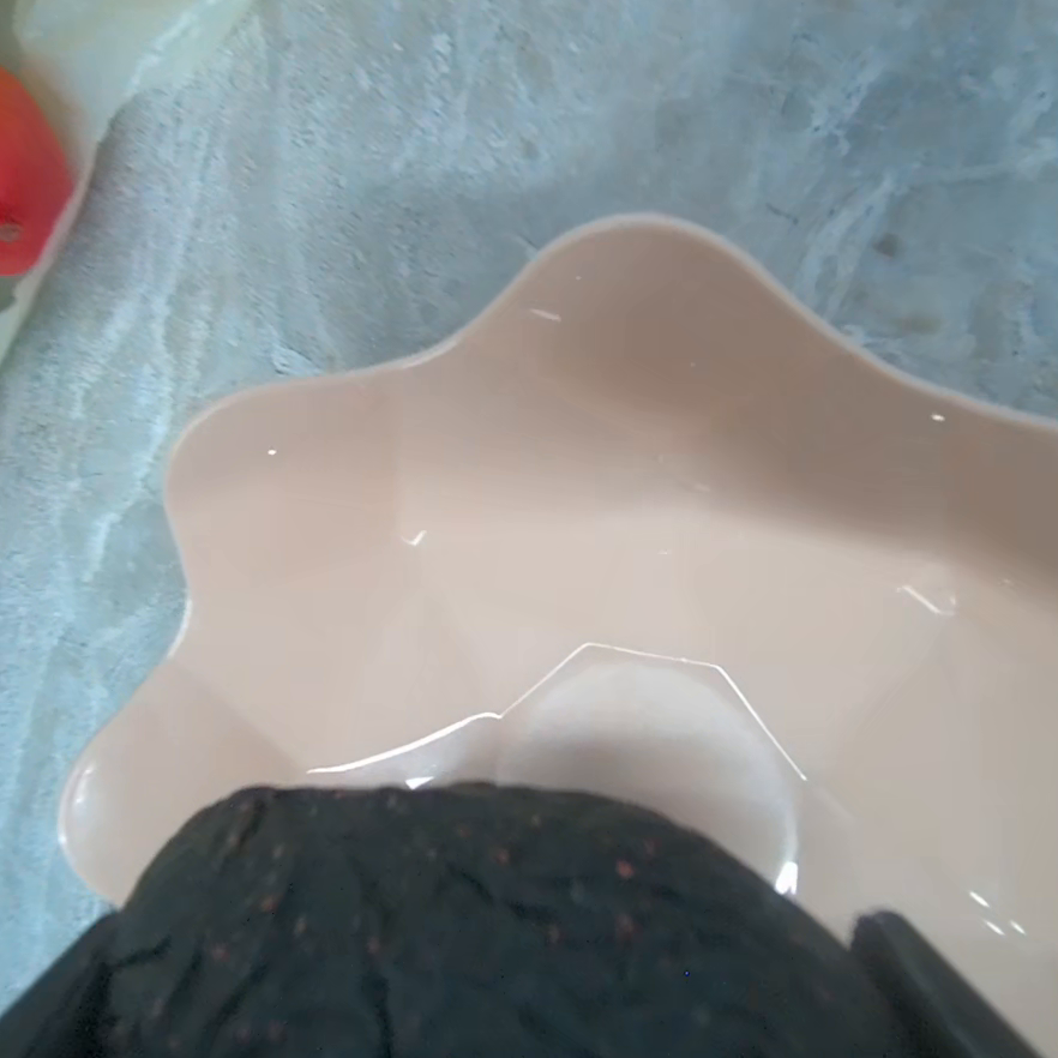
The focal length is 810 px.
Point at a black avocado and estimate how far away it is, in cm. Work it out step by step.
Pixel: (456, 1003)
Edge pixels: (106, 1002), (884, 1002)
Size in pixels = 884 - 106 = 778 px
Real size: about 6.7 cm
Depth = focal length * real size / size in pixels = 810 * 6.7 / 778 = 7.0 cm
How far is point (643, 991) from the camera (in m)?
0.065
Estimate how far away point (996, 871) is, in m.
0.177
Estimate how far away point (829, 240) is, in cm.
18.6
